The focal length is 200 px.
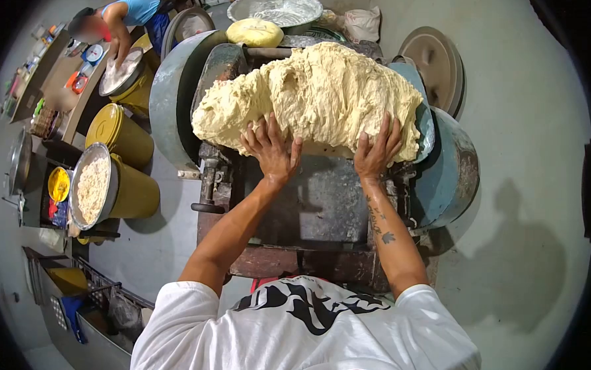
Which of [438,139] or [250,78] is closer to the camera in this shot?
[250,78]

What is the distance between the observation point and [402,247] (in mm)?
353

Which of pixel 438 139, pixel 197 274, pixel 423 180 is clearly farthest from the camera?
pixel 423 180

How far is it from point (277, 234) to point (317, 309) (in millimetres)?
745

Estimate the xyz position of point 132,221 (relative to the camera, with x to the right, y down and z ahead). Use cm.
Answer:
(-148.9, 32.1, 140.0)

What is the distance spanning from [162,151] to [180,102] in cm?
17.7

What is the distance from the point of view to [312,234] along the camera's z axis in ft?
3.312

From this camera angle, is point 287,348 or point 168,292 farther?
point 168,292

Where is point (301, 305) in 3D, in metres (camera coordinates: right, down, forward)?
(0.009, 0.168, 0.249)

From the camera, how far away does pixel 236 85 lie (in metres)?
0.349

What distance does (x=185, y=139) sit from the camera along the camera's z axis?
0.523m

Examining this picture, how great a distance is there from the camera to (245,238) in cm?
39.8

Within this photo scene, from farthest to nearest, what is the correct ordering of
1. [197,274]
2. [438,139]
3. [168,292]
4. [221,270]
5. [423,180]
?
[423,180] → [438,139] → [221,270] → [197,274] → [168,292]

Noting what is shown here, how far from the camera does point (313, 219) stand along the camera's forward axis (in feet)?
3.348

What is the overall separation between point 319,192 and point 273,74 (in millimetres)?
708

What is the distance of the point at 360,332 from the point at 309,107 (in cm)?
40.4

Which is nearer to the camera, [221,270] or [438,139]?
[221,270]

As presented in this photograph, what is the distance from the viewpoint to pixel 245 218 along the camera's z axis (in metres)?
0.399

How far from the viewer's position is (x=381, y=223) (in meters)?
0.403

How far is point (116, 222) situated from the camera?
142.0 centimetres

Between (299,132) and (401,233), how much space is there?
1.006ft

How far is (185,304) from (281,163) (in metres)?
0.333

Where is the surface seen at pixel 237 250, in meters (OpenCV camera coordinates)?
(-0.115, 0.130, 0.377)
